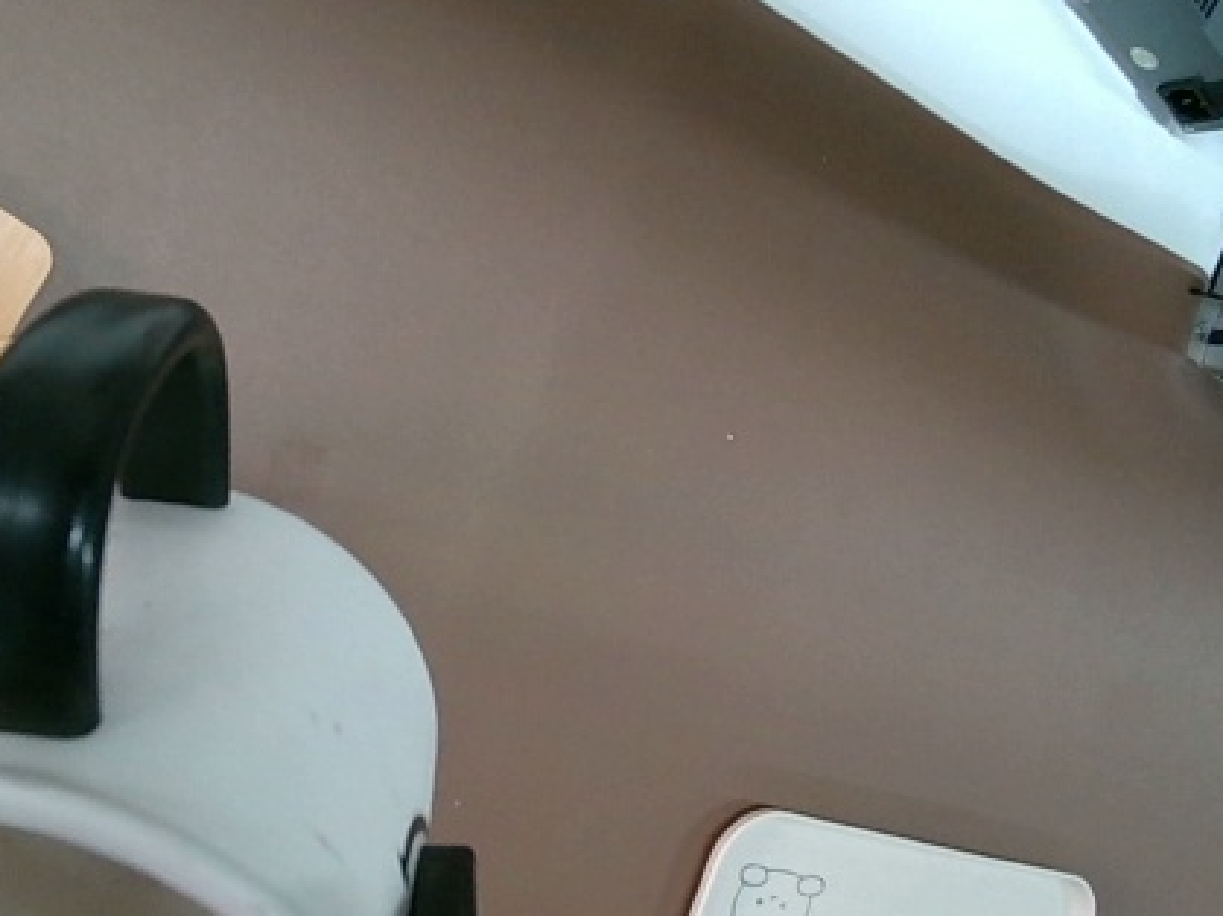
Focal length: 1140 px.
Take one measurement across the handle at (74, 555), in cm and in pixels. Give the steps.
Actual size ~ 4.7 cm
Endpoints: (45, 737), (117, 291)
Size in pixels = sqrt((117 - 45)**2 + (737 - 291)**2) = 452 px
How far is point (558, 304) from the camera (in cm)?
51.2
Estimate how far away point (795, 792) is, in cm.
61.1
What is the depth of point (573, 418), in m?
0.52
